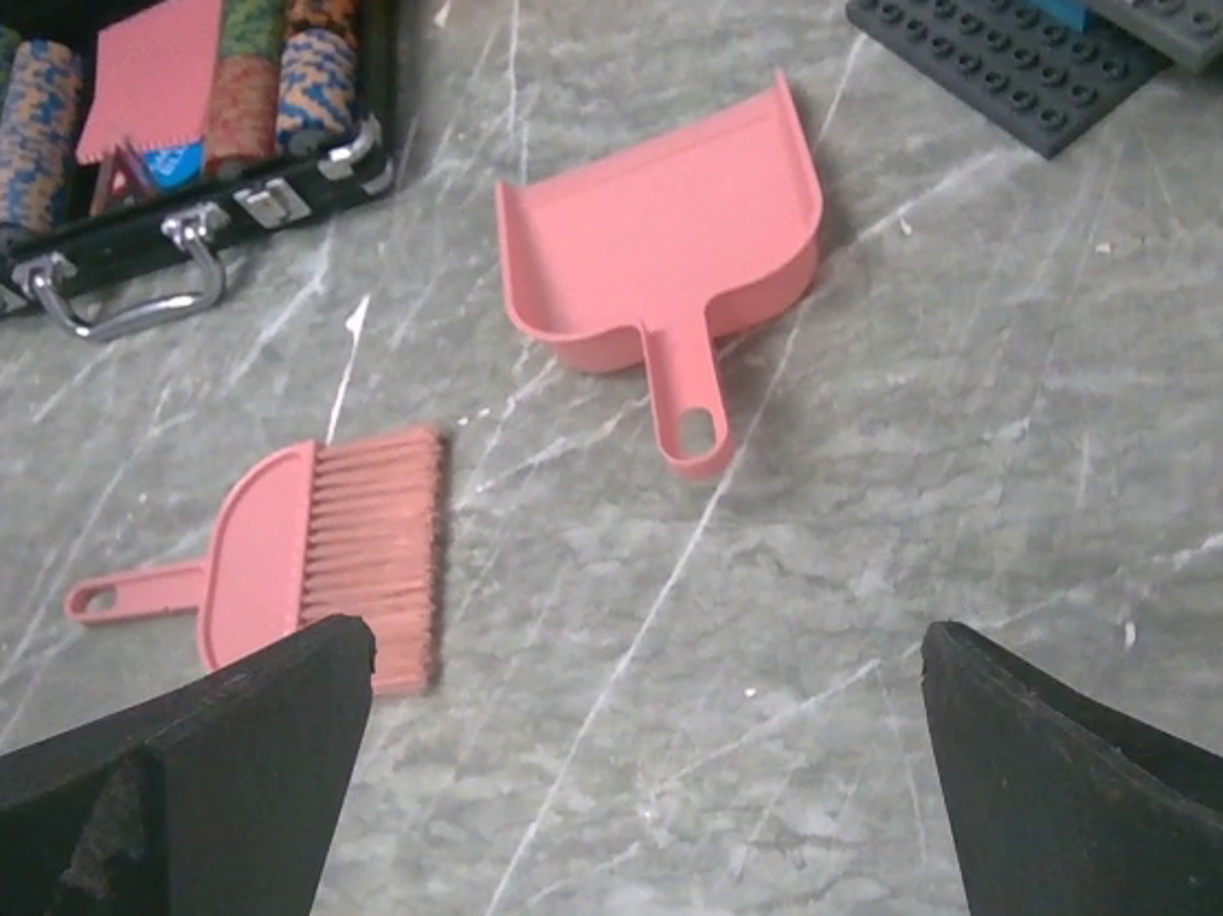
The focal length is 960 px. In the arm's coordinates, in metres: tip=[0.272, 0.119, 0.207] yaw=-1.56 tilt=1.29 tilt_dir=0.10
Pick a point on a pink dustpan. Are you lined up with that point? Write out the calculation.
Pink dustpan: at (657, 242)
Going straight down, the gripper lands at: (838, 798)
Gap right in the image ≈ -0.062 m
Gap up in the image ≈ 0.243 m
Image right, in the arm's axes = (cos(yaw), sin(yaw)) = (cos(-1.56), sin(-1.56)) = (0.011, -1.000)
Image up, in the arm's axes = (-sin(yaw), cos(yaw)) = (1.000, 0.011)
Move = gap right × image right + gap up × image up = -0.062 × (0.011, -1.000) + 0.243 × (1.000, 0.011) = (0.242, 0.065) m
New position = tip + move = (0.272, 0.119) + (0.242, 0.065) = (0.514, 0.184) m
Distance to move = √(0.242² + 0.065²) = 0.251 m
Lined up (within 0.02 m)? 0.251 ≥ 0.02, so no
